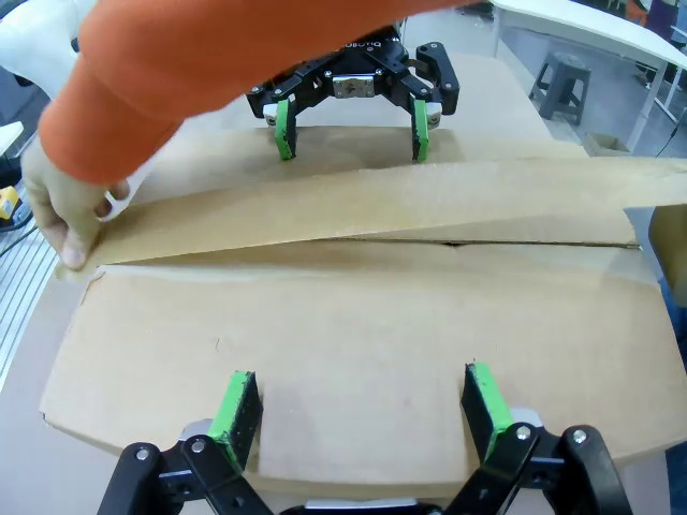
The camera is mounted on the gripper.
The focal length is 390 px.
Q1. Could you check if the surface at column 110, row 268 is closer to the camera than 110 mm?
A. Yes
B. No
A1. B

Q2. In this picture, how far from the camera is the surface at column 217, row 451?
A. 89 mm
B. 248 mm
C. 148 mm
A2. A

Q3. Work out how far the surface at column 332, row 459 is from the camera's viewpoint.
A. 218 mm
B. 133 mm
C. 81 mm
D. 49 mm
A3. B

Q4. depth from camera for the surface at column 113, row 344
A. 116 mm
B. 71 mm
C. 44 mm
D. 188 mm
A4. D

